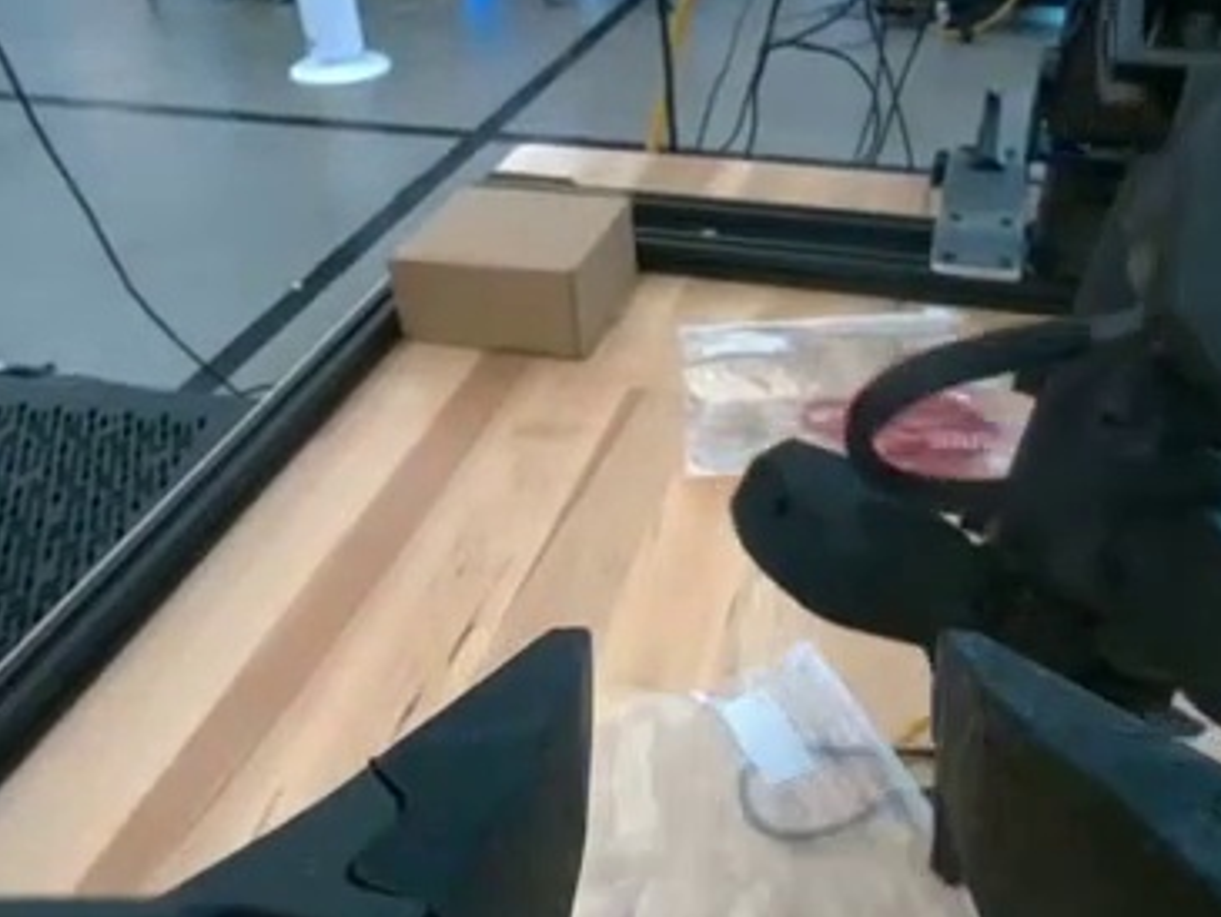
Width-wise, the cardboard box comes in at 13.6 centimetres.
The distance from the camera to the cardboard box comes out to 56.8 centimetres.
